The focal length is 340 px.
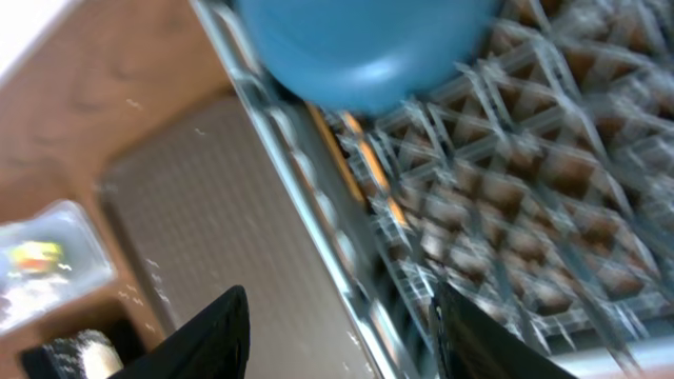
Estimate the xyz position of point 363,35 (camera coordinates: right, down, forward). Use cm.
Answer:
(2.0, -10.2, 22.6)

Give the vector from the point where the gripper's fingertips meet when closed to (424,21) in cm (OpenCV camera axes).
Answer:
(5.8, -14.0, 12.0)

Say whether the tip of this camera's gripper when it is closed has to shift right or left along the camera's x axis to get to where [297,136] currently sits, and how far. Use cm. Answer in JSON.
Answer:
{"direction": "left", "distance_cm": 3.2}

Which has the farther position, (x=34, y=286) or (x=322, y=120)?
(x=34, y=286)

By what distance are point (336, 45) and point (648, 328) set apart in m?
0.34

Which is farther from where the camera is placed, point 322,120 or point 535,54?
point 322,120

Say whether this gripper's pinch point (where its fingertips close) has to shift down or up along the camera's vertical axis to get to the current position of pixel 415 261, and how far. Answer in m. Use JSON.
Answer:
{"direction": "down", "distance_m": 0.038}

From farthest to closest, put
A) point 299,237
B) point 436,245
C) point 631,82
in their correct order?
point 299,237 > point 436,245 > point 631,82

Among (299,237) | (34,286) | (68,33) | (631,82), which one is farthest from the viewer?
(34,286)

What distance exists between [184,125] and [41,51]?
246 mm

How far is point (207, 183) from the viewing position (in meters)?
0.41

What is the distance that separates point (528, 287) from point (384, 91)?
0.743ft

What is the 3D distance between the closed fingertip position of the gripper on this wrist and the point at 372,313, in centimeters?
21.1

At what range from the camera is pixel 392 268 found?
35.0cm

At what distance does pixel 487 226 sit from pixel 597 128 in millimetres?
116

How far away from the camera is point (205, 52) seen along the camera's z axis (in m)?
0.37

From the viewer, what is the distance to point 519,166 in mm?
293

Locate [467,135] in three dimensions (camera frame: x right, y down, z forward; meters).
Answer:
(0.116, -0.046, 0.297)

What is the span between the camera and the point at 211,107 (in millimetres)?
381

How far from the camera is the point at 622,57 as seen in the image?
250mm

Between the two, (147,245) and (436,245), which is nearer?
(436,245)

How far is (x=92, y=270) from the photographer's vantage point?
1.724 feet

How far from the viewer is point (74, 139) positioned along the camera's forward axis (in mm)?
473

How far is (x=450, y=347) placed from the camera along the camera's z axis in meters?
0.08

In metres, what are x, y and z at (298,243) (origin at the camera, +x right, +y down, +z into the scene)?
(-0.041, 0.064, 0.392)

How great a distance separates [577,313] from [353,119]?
26.5 cm
